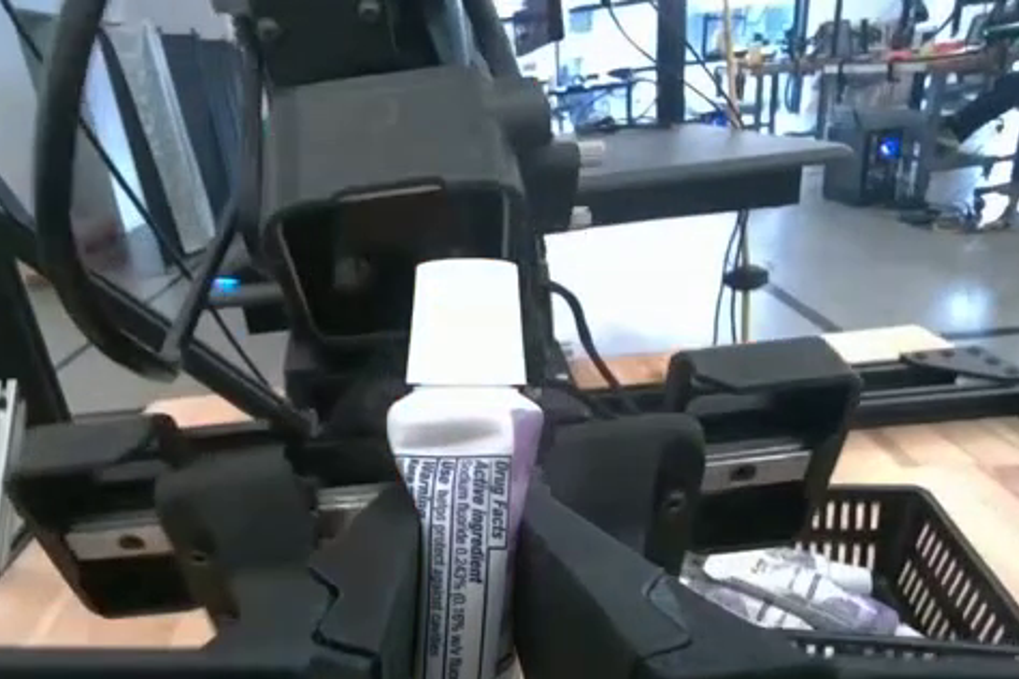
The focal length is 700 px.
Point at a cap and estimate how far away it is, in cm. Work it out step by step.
Pixel: (467, 304)
Endpoints: (413, 322), (521, 322)
Apparent size = 521 − 413 = 108 px
Physical size ≈ 1.5 cm
Distance = focal length × physical size / apparent size = 700 × 1.5 / 108 = 9.7 cm
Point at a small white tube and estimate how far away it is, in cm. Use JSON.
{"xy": [463, 426], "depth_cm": 8.8}
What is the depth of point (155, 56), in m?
4.150
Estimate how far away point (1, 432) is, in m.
0.505
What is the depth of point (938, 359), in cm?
54.0
